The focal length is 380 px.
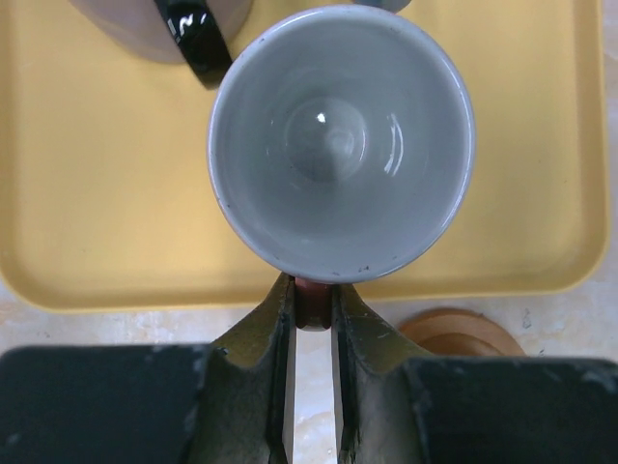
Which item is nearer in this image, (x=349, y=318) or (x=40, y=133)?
(x=349, y=318)

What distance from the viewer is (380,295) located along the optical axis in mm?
195

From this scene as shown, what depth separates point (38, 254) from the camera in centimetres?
19.0

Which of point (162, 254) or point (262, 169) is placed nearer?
point (262, 169)

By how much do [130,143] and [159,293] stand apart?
0.08 metres

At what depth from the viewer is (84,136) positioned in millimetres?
193

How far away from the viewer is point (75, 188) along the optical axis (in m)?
0.19

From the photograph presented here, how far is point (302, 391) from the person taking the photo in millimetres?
197

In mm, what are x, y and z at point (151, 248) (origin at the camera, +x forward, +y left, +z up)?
(193, 84, -8)

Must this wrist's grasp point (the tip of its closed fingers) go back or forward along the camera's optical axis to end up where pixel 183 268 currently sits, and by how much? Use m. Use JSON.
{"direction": "forward", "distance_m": 0.044}

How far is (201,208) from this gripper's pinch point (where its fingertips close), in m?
0.08

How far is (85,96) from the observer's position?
193 mm

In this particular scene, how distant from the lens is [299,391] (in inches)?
7.74

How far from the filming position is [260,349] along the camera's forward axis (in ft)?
0.25

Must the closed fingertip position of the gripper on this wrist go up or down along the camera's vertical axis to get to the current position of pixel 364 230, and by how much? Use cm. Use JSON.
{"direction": "up", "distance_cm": 2.0}

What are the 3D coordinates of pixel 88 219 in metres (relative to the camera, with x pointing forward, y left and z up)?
(0.192, 0.116, 0.007)

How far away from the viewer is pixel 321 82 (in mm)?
113

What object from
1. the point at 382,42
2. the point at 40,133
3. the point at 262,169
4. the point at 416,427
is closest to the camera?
the point at 416,427

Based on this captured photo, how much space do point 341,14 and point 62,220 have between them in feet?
0.58

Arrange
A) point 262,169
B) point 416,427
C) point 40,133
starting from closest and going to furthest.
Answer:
point 416,427
point 262,169
point 40,133

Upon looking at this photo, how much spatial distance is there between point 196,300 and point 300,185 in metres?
0.10

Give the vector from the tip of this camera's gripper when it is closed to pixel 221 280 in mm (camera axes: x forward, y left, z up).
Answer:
(45, 48, -6)

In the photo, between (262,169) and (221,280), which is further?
(221,280)

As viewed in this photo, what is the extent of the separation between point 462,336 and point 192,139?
17.3 cm

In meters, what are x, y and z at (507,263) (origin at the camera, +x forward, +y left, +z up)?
(0.199, -0.103, -0.016)

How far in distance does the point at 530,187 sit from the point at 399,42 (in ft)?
0.48

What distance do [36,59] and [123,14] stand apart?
0.09 m
